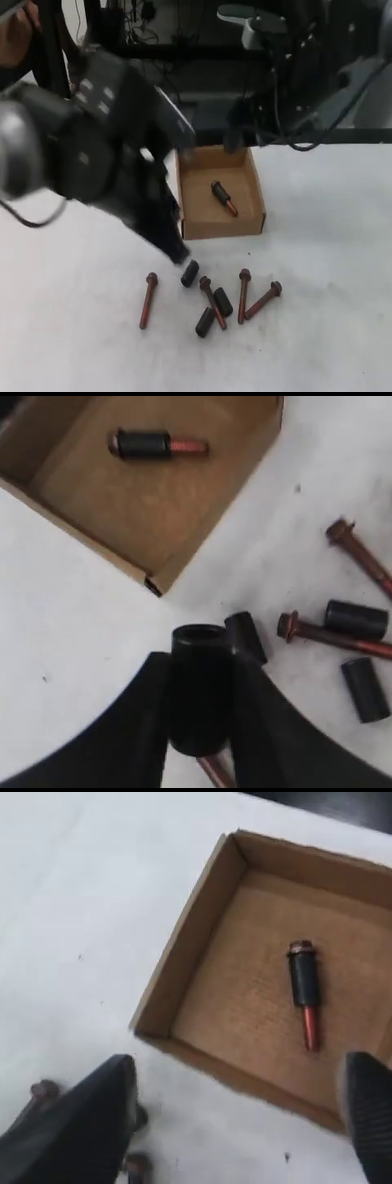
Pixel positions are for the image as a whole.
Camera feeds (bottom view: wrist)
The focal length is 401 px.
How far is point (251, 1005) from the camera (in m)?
0.284
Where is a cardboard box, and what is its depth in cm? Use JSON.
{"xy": [241, 989], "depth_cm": 28.9}
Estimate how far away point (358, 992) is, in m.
0.269
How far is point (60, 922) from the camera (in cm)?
34.1
